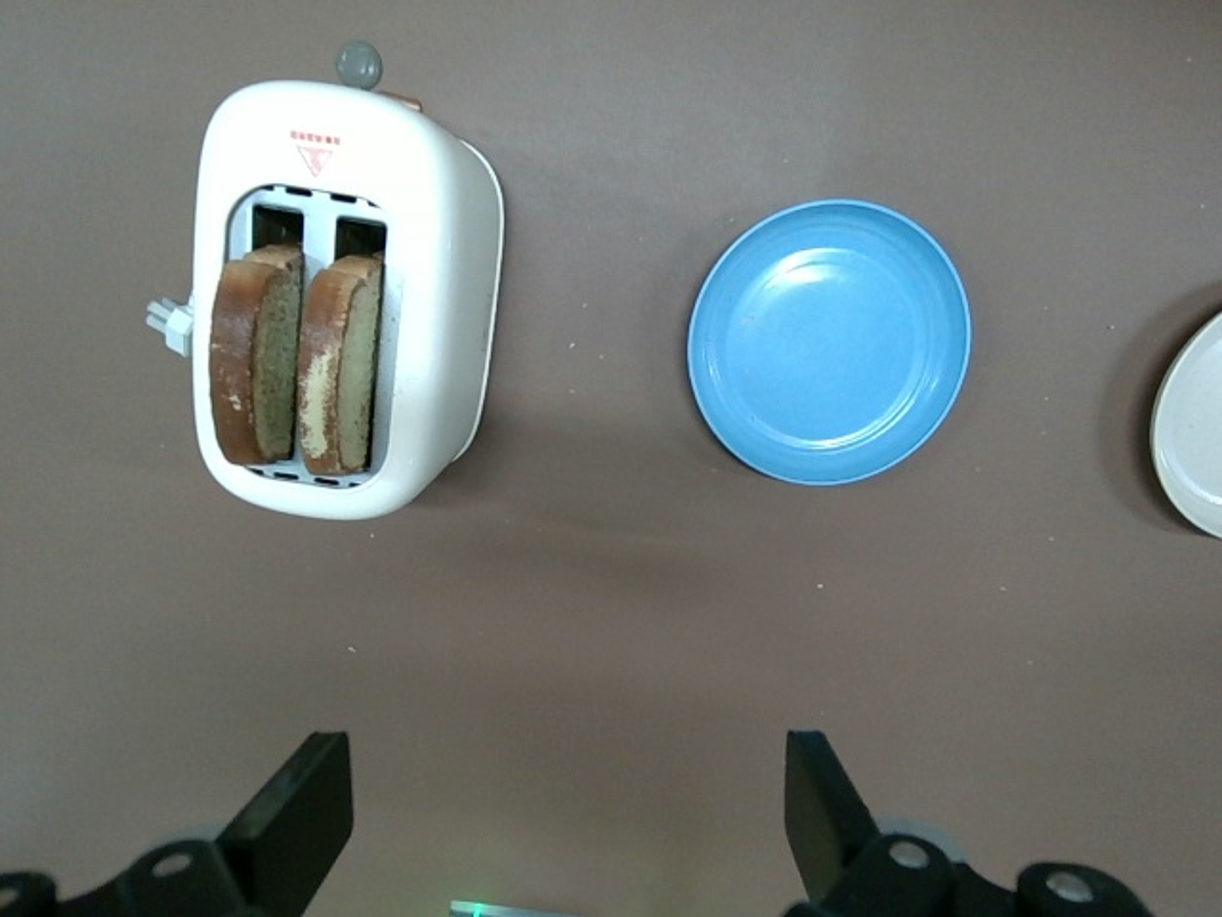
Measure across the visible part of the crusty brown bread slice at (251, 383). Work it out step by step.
True span ≈ 10.3 cm
Edges: (247, 464), (259, 248)
Apparent span = √((259 − 247)² + (464 − 248)²) = 216 px
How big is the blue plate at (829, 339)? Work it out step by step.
True span ≈ 19.8 cm
Edges: (828, 201), (828, 484)
Apparent span = 484 − 201 = 283 px
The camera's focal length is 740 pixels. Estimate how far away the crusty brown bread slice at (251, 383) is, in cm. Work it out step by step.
Depth = focal length × true span ÷ apparent span = 740 × 10.3 ÷ 216 = 35.3 cm
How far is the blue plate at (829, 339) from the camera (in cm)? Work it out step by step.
Depth = focal length × true span ÷ apparent span = 740 × 19.8 ÷ 283 = 51.8 cm
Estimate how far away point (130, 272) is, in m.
0.523
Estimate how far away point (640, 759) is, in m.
0.625
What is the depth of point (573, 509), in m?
0.569
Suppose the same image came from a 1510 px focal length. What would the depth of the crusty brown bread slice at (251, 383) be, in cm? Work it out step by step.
Depth = focal length × true span ÷ apparent span = 1510 × 10.3 ÷ 216 = 72.0 cm
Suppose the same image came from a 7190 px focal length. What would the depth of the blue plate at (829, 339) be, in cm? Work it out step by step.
Depth = focal length × true span ÷ apparent span = 7190 × 19.8 ÷ 283 = 503.0 cm
